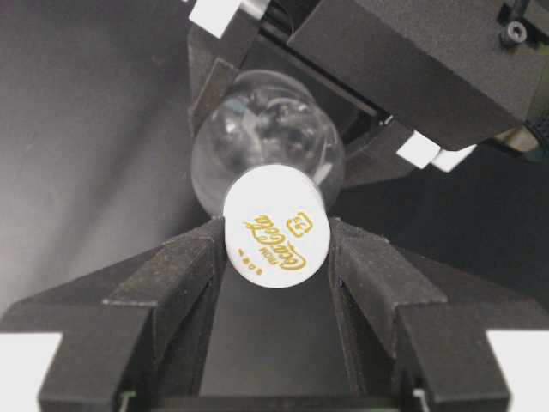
the white bottle cap located at (276,227) distance from viewpoint: 6.7 in
the surface at (203,36) z-depth: 9.1 in
the surface at (404,178) depth estimate: 14.4 in
the surface at (268,87) z distance from camera: 9.2 in
